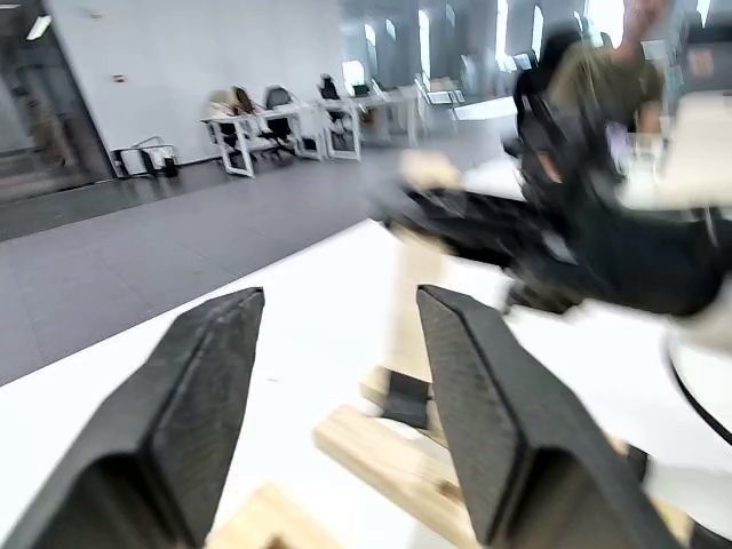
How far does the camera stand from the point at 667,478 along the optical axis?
0.26 metres

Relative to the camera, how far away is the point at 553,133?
7.12 inches

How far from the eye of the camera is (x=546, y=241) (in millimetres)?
186

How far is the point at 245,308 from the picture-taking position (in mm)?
90

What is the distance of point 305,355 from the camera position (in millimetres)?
417

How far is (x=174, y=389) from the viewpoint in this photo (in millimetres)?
62

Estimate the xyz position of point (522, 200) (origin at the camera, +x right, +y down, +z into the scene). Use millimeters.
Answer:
(90, -50, 196)

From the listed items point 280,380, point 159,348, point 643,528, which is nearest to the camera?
point 643,528

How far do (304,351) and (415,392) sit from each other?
0.521 ft

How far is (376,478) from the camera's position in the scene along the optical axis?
0.27m

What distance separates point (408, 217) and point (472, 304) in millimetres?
134

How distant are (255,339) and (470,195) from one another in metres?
0.16

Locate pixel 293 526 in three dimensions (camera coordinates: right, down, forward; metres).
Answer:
(-0.047, 0.158, 0.231)

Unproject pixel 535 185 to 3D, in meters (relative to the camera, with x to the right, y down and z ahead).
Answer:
(0.093, -0.056, 0.188)

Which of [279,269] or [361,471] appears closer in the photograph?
[361,471]

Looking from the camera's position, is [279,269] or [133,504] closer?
[133,504]

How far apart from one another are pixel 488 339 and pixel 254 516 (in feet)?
0.79

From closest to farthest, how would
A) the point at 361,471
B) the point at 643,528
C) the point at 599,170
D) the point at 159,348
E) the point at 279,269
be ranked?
the point at 643,528, the point at 159,348, the point at 599,170, the point at 361,471, the point at 279,269

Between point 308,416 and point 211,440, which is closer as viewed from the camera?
point 211,440

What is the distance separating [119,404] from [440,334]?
0.07m

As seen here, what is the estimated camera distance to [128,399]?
6.1cm

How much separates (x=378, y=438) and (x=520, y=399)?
26.0cm

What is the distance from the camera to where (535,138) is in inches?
7.36
